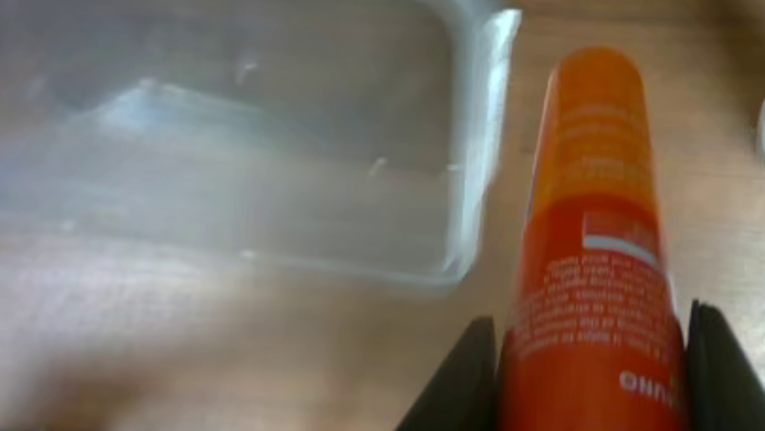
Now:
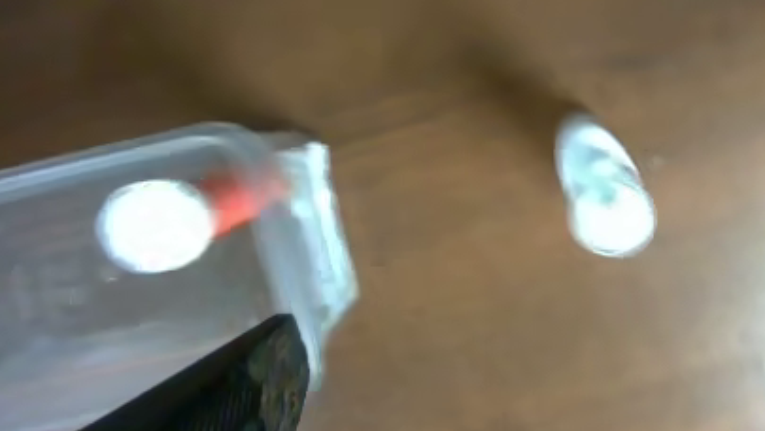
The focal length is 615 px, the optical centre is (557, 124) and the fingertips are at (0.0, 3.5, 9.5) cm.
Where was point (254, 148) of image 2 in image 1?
[478, 4]
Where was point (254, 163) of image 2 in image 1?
[473, 18]
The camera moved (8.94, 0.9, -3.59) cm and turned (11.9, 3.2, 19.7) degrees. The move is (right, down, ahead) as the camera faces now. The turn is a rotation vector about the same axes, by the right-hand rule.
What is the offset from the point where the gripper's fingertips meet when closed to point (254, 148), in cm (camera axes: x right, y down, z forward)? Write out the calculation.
Match in image 1: (478, 4)
Lens distortion: small
With the camera's turn undone = (478, 4) rotated by (-11.9, -3.2, -19.7) degrees = (431, 169)
Shift in x = 431 - 254 = 177 px
Pixels from centre = 431 - 557 = -126 px
Depth = (focal length * move right - pixels from centre * move ahead) / shift = (615 * 8.94 - (-126) * (-3.59)) / 177 = (5498.1 - 452.34) / 177 = 5045.76 / 177 = 28.5 cm
Right of the camera: about -14.2 cm
Down from the camera: about 1.1 cm
Offset = (right, down, depth) - fingertips = (-14.2, 1.1, 28.5) - (0.0, 3.5, 9.5) = (-14.2, -2.4, 19.0) cm
Is that point where the fingertips would close? no
